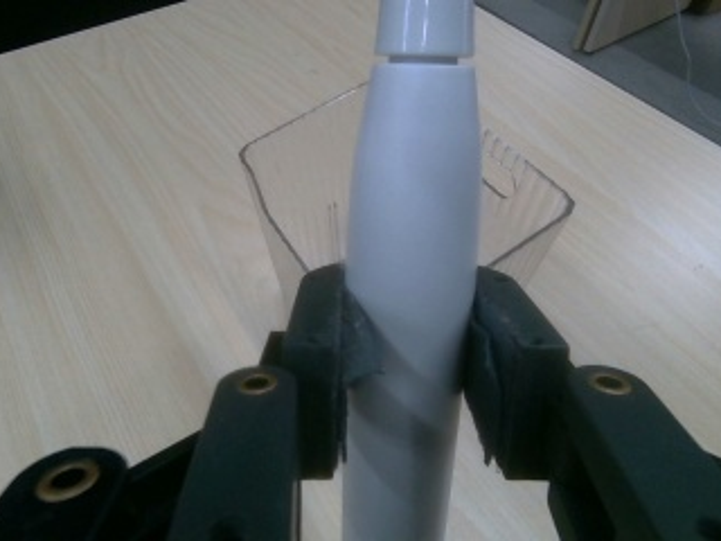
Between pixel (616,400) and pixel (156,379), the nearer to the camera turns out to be pixel (616,400).
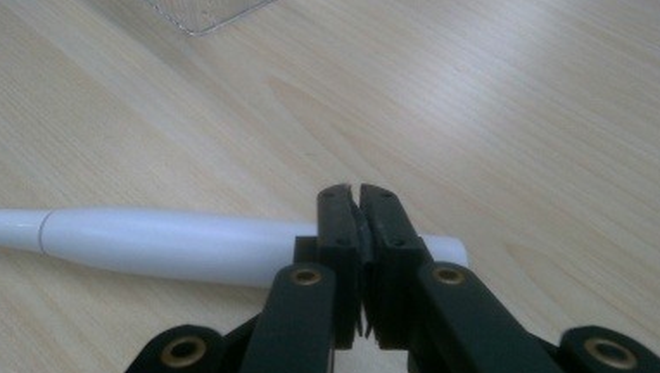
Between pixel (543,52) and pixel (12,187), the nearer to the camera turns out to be pixel (12,187).
